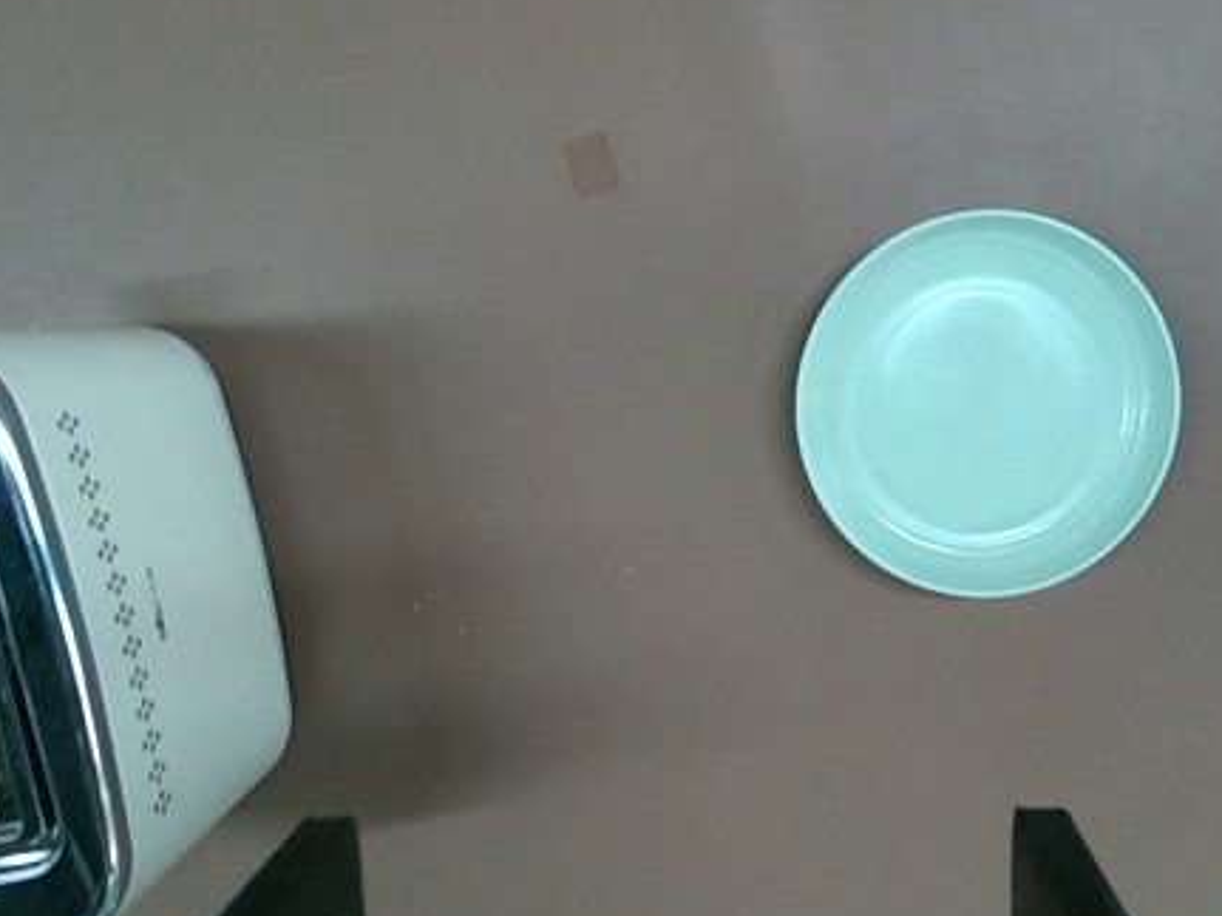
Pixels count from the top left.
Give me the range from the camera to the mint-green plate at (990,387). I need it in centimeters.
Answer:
58
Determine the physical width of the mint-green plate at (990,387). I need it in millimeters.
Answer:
200
